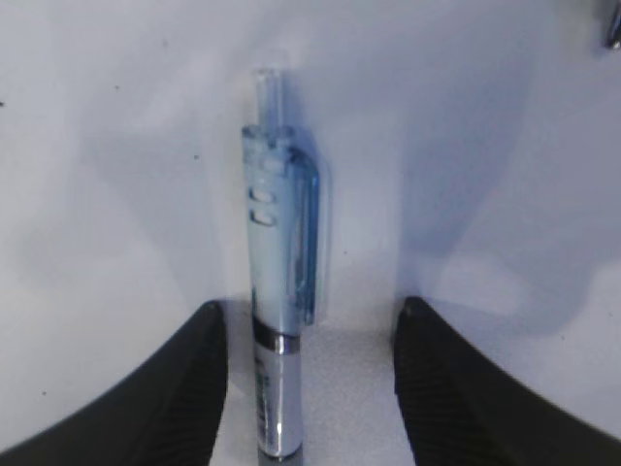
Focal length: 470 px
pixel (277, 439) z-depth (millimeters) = 121
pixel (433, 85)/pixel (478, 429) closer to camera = pixel (478, 429)
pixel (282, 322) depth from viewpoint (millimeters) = 108
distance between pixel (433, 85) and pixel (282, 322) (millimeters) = 60
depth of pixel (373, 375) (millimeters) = 125
